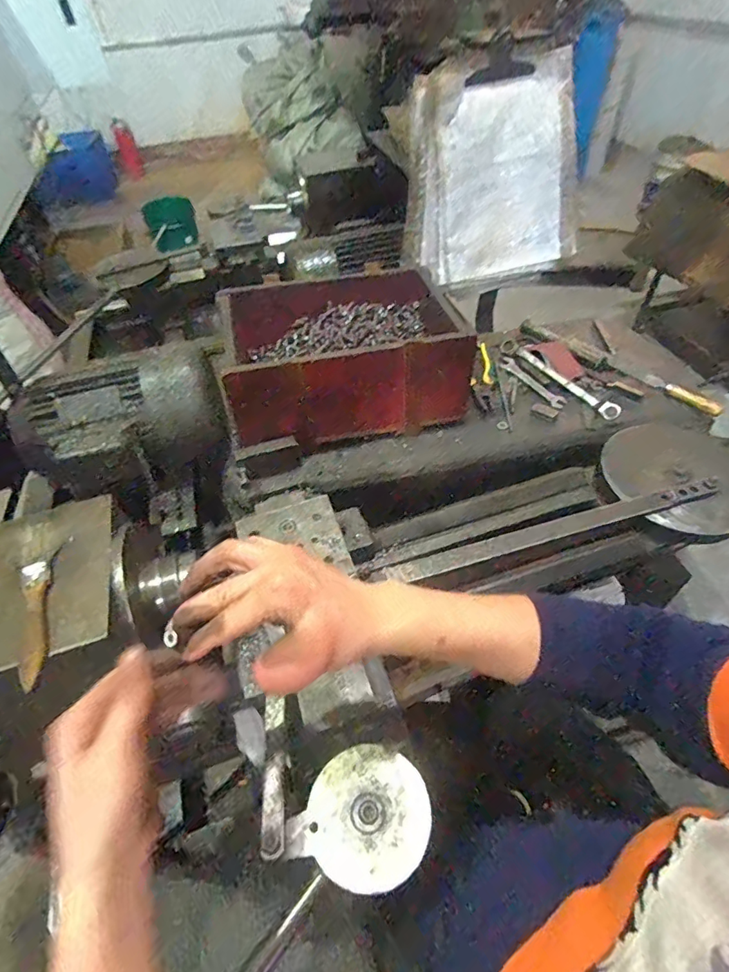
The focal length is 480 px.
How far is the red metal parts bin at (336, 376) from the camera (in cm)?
79.3
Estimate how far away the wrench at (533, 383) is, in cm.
83.1
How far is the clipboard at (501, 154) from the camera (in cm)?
81.2
